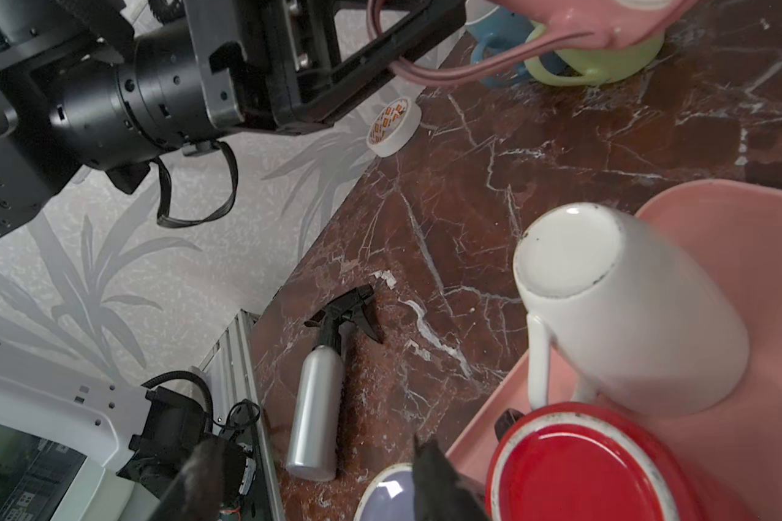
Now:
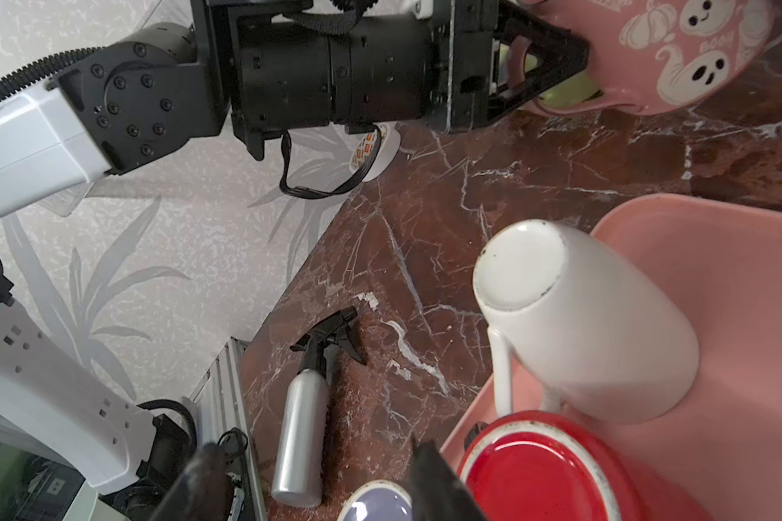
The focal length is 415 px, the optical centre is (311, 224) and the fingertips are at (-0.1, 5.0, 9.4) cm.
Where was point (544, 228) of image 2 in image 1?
[597, 212]
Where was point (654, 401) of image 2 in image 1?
[697, 396]
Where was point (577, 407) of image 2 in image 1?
[613, 398]
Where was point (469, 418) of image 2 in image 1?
[494, 403]
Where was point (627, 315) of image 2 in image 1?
[682, 308]
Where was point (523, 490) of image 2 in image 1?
[567, 483]
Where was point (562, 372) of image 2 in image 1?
[604, 363]
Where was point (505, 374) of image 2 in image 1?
[542, 362]
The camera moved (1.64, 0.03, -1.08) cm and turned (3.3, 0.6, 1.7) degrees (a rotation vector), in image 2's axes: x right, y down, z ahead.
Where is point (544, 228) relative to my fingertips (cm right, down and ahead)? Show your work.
Same point in image 1: (597, 212)
Lens distortion: small
With the camera's turn undone = (597, 212) rotated by (-3.3, -0.6, -1.7) degrees = (590, 228)
Parallax in x = 590 - 544 = 46 px
Pixels from centre = 590 - 311 = 279 px
Depth = (focal length * move right - pixels from centre * move ahead) / parallax = (415 * 1.64 - 279 * (-1.08)) / 46 = (680.6 - (-301.32)) / 46 = 981.92 / 46 = 21.3 cm
Right of the camera = (x - centre x) * depth / focal length = (544 - 311) * 21.3 / 415 = 12.0 cm
Down from the camera = (y - centre y) * depth / focal length = (228 - 224) * 21.3 / 415 = 0.2 cm
Offset = (right, down, depth) - fingertips = (12.0, 0.2, 21.3) - (-0.1, 5.0, 9.4) = (12.1, -4.8, 11.9) cm
If I closed now, would that point be between the fingertips? no
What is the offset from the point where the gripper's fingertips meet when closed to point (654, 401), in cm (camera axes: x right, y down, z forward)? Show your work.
Same point in image 1: (697, 396)
Lens distortion: small
With the camera's turn undone = (697, 396) rotated by (-3.3, -0.6, -1.7) degrees = (704, 411)
Parallax in x = 704 - 654 = 50 px
Pixels from centre = 704 - 311 = 393 px
Depth = (focal length * move right - pixels from centre * move ahead) / parallax = (415 * 1.64 - 393 * (-1.08)) / 50 = (680.6 - (-424.44)) / 50 = 1105.04 / 50 = 22.1 cm
Right of the camera ≈ 18.4 cm
Down from the camera ≈ 8.8 cm
Offset = (right, down, depth) - fingertips = (18.4, 8.8, 22.1) - (-0.1, 5.0, 9.4) = (18.5, 3.8, 12.7) cm
If I closed now, would that point be between the fingertips? no
